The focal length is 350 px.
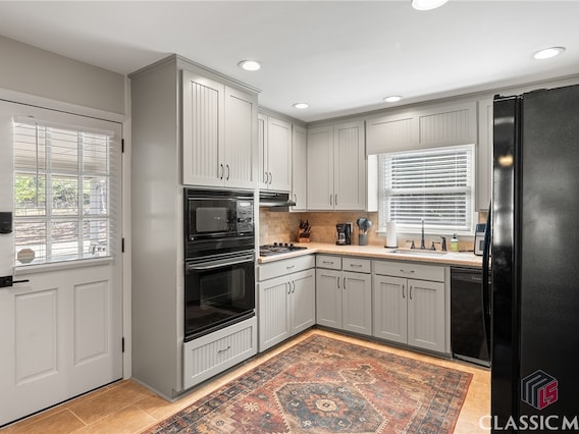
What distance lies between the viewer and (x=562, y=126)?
1.08 metres

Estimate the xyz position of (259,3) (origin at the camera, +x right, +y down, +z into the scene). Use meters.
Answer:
(-0.16, -1.12, 1.83)

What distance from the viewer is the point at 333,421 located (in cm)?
223

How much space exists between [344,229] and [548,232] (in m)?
3.17

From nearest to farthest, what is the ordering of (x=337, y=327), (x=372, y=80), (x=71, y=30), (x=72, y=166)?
1. (x=71, y=30)
2. (x=72, y=166)
3. (x=372, y=80)
4. (x=337, y=327)

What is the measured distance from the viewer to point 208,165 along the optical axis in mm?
2703

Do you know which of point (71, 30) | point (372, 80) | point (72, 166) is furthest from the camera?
point (372, 80)

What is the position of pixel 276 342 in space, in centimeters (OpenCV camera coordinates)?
(-13, 122, 339)

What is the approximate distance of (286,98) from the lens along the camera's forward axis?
3429 millimetres

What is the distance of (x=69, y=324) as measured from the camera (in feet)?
8.13

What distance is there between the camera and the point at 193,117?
8.44ft

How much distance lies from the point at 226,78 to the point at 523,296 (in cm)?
254

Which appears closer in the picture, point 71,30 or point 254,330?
point 71,30

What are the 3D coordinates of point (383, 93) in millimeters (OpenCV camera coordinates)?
(884, -1165, 3321)

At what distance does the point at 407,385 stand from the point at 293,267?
4.75 ft

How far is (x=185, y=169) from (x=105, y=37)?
0.94 m

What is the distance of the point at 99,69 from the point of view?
8.55ft

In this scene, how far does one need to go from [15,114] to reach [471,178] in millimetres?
3897

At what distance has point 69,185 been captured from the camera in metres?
2.48

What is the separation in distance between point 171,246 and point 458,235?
2.85m

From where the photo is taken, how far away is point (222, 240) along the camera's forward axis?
112 inches

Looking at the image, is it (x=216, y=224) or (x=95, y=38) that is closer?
(x=95, y=38)
